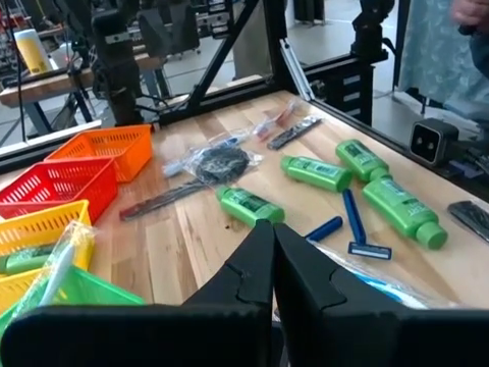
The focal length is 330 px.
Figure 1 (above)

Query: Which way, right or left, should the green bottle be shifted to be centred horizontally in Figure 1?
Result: Left
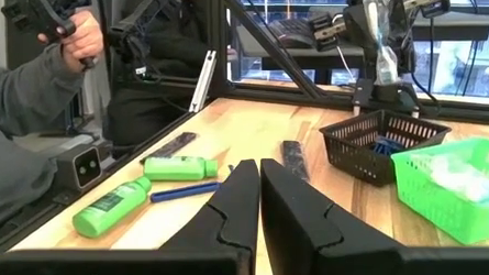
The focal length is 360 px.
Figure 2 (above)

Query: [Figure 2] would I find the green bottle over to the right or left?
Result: Left
